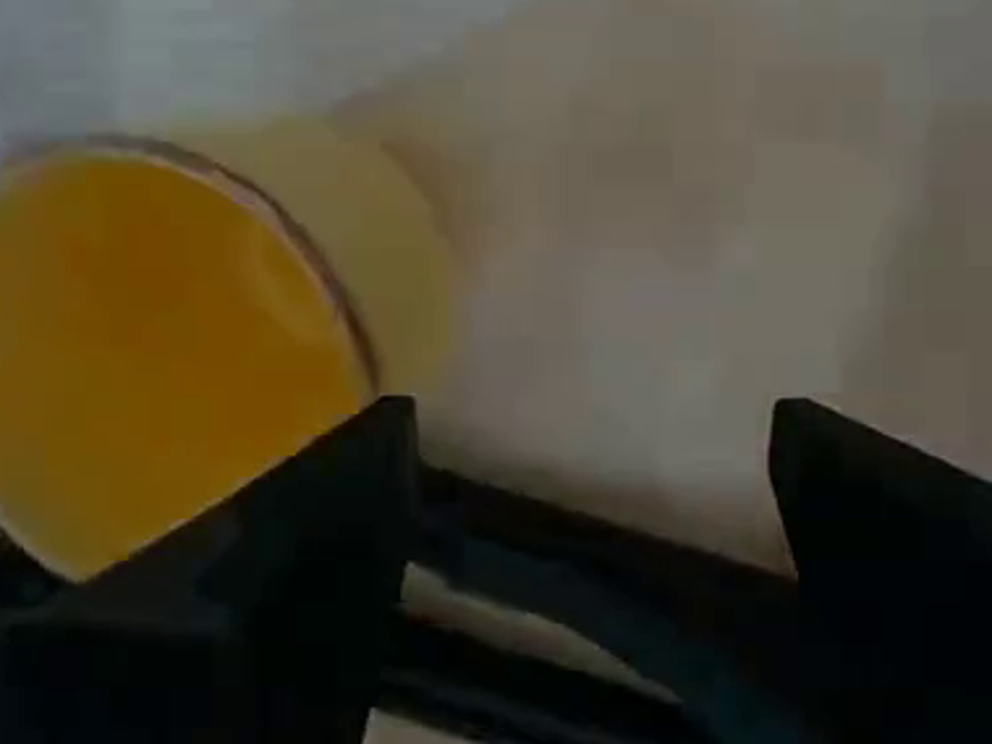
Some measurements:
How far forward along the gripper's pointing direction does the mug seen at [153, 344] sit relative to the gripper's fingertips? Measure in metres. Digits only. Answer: 0.081
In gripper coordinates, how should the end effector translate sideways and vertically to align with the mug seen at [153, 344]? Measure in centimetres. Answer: left 9.3, then down 2.3
